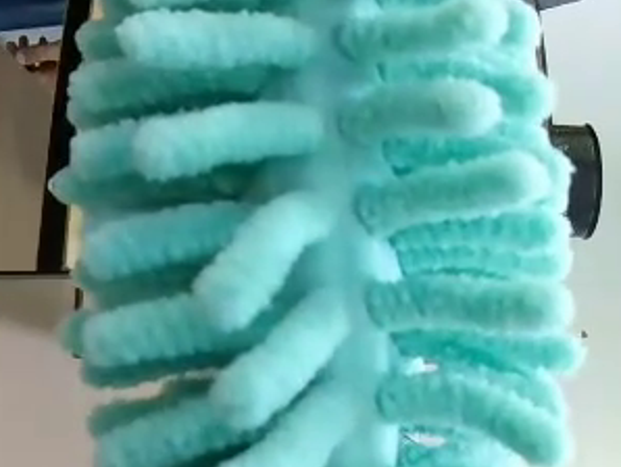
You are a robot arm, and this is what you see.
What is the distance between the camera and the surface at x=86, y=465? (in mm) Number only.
720

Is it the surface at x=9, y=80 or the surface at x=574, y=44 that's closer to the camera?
surface at x=9, y=80

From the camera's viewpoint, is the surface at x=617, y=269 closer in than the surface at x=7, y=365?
No.

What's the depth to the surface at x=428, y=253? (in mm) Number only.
97

